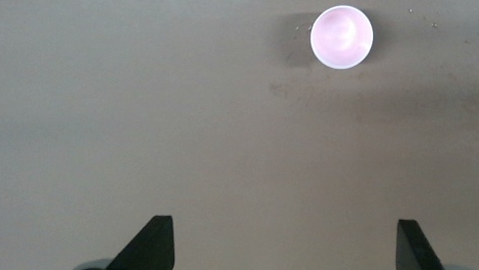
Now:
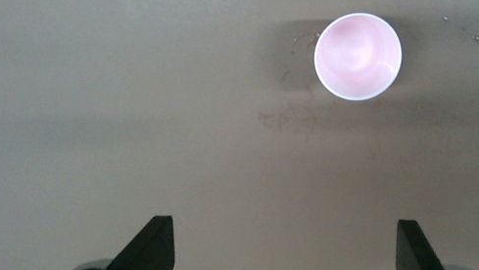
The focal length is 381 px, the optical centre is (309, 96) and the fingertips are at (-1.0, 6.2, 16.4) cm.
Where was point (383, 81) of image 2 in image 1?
[362, 55]
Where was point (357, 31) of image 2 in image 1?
[342, 20]
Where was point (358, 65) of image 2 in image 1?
[344, 45]
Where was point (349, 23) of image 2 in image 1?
[335, 13]
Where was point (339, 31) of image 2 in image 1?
[329, 20]
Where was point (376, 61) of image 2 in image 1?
[357, 41]
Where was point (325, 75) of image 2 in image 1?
[319, 52]
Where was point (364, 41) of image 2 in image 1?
[348, 27]
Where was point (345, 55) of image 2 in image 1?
[334, 37]
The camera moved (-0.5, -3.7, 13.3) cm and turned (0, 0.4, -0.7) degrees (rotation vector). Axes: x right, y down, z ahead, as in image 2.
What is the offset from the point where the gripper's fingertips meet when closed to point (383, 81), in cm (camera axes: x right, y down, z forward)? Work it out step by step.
Match in image 1: (362, 55)
Lens distortion: small
With the camera's turn undone = (362, 55) rotated by (0, -0.4, 0.7) degrees = (360, 56)
Disparity in y = 56 - 81 = -25 px
Pixels from centre = 56 - 96 = -40 px
Depth = (focal length · move down - pixels from centre · move ahead) / disparity = (381 · (-3.7) - (-40) · 13.3) / (-25) = (-1409.7 - (-532)) / (-25) = -877.7 / (-25) = 35.1 cm
Right of the camera = (x - centre x) · depth / focal length = (383 - 309) · 35.1 / 381 = 6.8 cm
Down from the camera = (y - centre y) · depth / focal length = (81 - 96) · 35.1 / 381 = -1.4 cm
Offset = (right, down, depth) - fingertips = (6.8, -1.4, 35.1) - (-1.0, 6.2, 16.4) = (7.8, -7.6, 18.7) cm
Between the fingers? no
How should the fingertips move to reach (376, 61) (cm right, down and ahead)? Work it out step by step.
Match in image 1: (357, 41)
Lens distortion: small
With the camera's turn undone = (357, 41) rotated by (0, -0.4, 0.7) degrees = (355, 42)
Disparity in x = 355 - 376 = -21 px
Pixels from centre = 355 - 309 = 46 px
Depth = (focal length · move right - pixels from centre · move ahead) / disparity = (381 · (-0.5) - 46 · 13.3) / (-21) = (-190.5 - 611.8) / (-21) = -802.3 / (-21) = 38.2 cm
Right of the camera = (x - centre x) · depth / focal length = (376 - 309) · 38.2 / 381 = 6.7 cm
Down from the camera = (y - centre y) · depth / focal length = (61 - 96) · 38.2 / 381 = -3.5 cm
Offset = (right, down, depth) - fingertips = (6.7, -3.5, 38.2) - (-1.0, 6.2, 16.4) = (7.7, -9.7, 21.8) cm
Between the fingers? no
